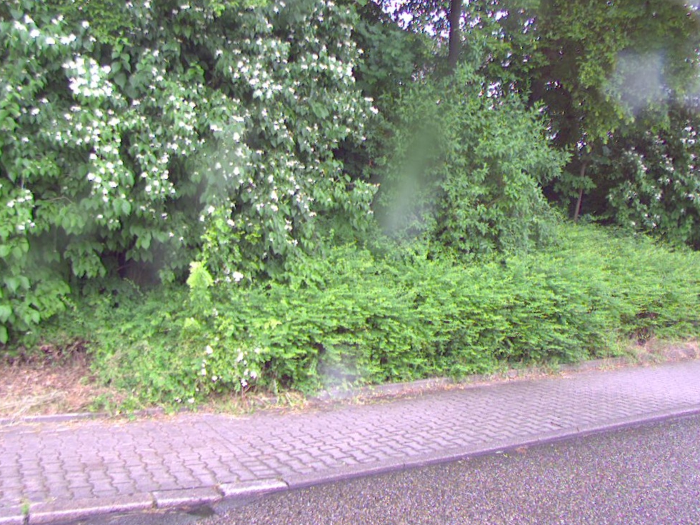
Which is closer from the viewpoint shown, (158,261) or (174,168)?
(174,168)

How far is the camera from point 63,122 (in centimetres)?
632

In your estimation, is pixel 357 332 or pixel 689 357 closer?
pixel 357 332

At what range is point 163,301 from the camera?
7136 mm

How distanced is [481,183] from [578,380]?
2.64 metres

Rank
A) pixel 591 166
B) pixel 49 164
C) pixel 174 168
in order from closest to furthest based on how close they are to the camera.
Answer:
pixel 49 164, pixel 174 168, pixel 591 166

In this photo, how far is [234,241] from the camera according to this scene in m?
7.05

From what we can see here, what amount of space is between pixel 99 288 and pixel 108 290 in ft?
1.50

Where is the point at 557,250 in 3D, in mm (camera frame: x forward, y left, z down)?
(10577, -2953, -162)

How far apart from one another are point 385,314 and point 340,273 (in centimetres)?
67

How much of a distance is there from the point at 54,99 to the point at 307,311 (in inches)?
125

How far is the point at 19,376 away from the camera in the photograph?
20.7ft

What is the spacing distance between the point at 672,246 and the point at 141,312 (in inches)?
425

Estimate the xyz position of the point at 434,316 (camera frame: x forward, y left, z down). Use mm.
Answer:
(7982, -917, 574)

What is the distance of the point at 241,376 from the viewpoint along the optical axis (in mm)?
6481

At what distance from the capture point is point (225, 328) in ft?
21.8

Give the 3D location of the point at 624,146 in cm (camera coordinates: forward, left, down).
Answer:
(1394, -511, -209)

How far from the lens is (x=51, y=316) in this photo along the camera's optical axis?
22.6ft

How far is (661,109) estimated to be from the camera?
41.0ft

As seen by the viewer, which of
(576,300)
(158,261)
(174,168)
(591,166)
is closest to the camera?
(174,168)

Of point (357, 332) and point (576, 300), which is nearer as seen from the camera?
point (357, 332)

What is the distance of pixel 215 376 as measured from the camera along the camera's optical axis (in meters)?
6.44

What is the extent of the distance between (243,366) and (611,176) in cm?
1046
